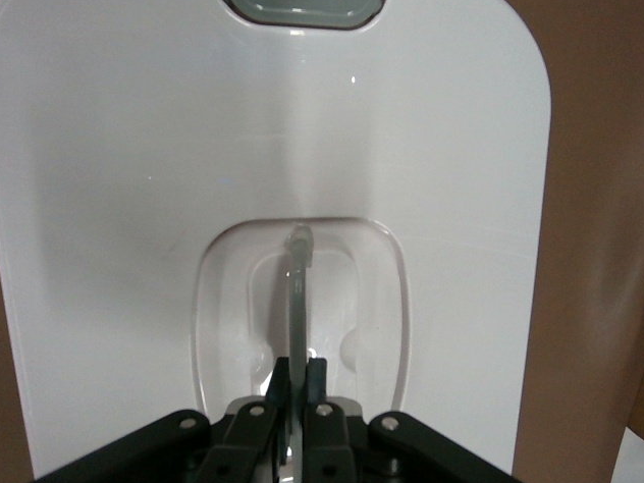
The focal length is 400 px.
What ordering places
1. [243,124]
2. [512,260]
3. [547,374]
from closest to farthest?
[243,124], [512,260], [547,374]

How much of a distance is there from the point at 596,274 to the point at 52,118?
21.42 inches

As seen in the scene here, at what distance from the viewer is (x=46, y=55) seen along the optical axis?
0.185 metres

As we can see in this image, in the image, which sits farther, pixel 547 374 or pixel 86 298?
pixel 547 374

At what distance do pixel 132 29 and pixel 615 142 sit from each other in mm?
486

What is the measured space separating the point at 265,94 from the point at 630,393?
0.627 metres

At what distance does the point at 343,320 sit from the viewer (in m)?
0.182

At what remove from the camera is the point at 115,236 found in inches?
6.19

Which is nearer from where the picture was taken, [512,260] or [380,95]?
[380,95]

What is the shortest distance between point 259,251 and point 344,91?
0.244ft

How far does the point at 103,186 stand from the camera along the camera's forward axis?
15.3 centimetres

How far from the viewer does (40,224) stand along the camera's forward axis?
0.153 meters

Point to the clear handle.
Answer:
[298,292]

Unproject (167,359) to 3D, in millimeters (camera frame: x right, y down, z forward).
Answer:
(-67, 52, 172)

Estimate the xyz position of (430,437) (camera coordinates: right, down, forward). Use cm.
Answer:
(2.8, 5.1, 10.2)

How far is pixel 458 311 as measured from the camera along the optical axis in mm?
191

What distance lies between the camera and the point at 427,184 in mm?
174

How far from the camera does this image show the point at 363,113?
163mm
